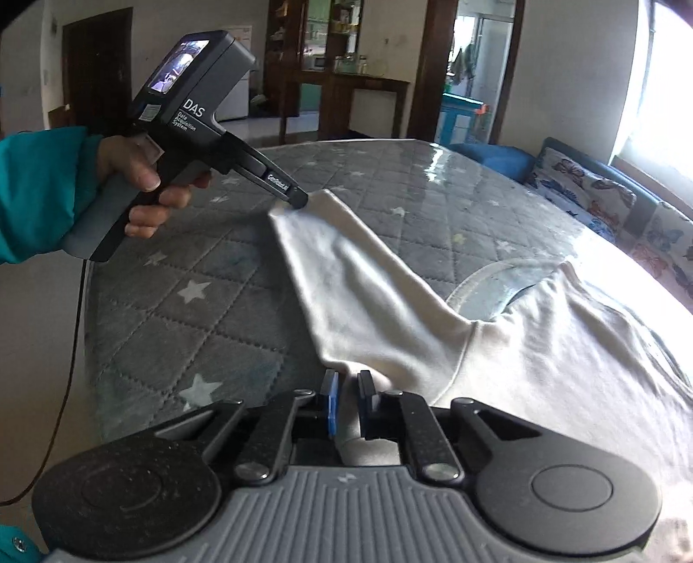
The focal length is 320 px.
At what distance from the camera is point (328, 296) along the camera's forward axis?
0.23m

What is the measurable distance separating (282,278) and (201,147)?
117 millimetres

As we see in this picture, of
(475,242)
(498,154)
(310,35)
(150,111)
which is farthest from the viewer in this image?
(310,35)

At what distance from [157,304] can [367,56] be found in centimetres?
323.2

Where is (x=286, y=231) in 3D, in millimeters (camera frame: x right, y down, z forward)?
(-56, -65, 287)

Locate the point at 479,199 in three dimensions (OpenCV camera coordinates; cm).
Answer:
(19.7, -15.3, 43.6)

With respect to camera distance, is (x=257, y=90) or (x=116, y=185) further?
(x=257, y=90)

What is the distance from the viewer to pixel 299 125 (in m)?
3.62

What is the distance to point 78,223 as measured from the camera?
16.3 centimetres

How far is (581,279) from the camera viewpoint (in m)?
0.31

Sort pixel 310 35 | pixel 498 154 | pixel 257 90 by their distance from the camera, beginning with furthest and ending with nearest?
pixel 257 90
pixel 310 35
pixel 498 154

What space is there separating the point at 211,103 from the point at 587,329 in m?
0.35

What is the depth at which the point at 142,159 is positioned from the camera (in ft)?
0.54

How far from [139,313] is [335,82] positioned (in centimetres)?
255.4

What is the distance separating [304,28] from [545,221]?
4.62 meters

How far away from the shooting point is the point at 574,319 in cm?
24.7

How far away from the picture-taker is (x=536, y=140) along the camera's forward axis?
5.270 feet

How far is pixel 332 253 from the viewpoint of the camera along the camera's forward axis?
10.57 inches

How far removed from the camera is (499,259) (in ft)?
1.01

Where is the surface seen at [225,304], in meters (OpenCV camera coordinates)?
(-0.087, 0.002, 0.220)

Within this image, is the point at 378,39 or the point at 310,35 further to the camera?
the point at 310,35

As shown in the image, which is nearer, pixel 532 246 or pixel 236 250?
pixel 236 250

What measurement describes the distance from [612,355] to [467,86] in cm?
431.7
